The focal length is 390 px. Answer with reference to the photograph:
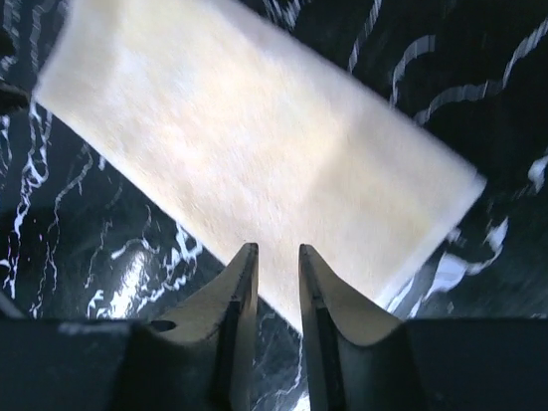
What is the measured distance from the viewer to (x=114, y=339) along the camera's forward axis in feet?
0.120

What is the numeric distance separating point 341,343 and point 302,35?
0.183 metres

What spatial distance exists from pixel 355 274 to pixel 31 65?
293 millimetres

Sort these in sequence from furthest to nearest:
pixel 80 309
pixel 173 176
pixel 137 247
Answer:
1. pixel 80 309
2. pixel 137 247
3. pixel 173 176

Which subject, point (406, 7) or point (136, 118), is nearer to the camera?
point (406, 7)

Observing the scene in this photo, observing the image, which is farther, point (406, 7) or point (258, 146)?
point (258, 146)

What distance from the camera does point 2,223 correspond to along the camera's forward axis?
0.357m

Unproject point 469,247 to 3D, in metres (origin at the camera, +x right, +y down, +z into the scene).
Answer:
(0.095, 0.020, 0.187)

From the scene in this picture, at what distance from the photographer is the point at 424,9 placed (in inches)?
7.05

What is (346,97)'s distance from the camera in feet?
0.643

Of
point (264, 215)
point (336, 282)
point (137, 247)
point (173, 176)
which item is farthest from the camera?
point (137, 247)

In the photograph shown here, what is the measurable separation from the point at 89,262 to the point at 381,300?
23.3cm

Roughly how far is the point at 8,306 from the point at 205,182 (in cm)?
27.7

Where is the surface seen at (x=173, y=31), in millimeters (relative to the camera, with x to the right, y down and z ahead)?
(-60, -104, 232)

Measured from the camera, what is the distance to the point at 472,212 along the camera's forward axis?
0.184 metres

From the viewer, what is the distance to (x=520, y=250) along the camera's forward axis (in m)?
0.177

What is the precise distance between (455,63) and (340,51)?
5.6 cm

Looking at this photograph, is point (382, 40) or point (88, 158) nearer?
point (382, 40)

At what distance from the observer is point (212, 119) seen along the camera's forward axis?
0.228 m

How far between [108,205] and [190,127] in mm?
104

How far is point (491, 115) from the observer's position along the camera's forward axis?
17.4 centimetres

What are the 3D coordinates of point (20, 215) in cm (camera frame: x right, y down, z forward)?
(-22.2, 0.9, 34.3)

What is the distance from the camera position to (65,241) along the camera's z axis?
1.056ft
